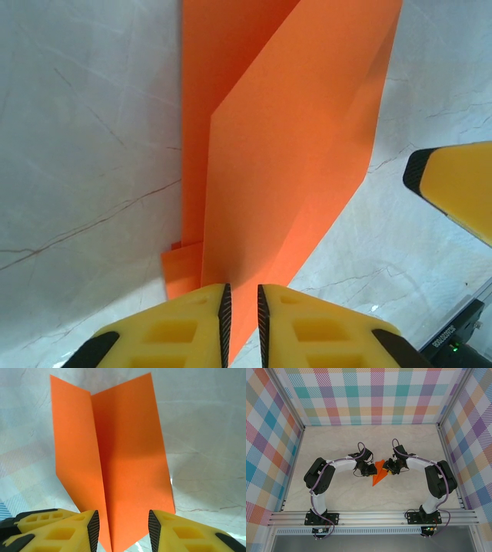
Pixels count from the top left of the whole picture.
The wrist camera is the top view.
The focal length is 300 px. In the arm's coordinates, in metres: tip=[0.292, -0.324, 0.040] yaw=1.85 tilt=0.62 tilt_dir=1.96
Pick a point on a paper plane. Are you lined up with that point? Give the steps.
Paper plane: pixel (293, 154)
Going straight down, the gripper lands at: (219, 273)
Offset right in the picture ~ 0.033 m
Offset up in the picture ~ 0.036 m
Picture right, in the arm's axes = (cos(yaw), sin(yaw)) = (cos(1.85), sin(1.85)) = (-0.276, 0.961)
Picture up, in the arm's axes = (-sin(yaw), cos(yaw)) = (-0.961, -0.276)
Move = offset right * picture right + offset up * picture up = 0.033 * (-0.276, 0.961) + 0.036 * (-0.961, -0.276) = (-0.044, 0.022) m
Target = tip + move = (0.292, -0.324) + (-0.044, 0.022) = (0.248, -0.302) m
Length of the move = sqrt((-0.044)**2 + 0.022**2) = 0.049 m
Lined up (within 0.02 m)? 0.049 >= 0.02, so no
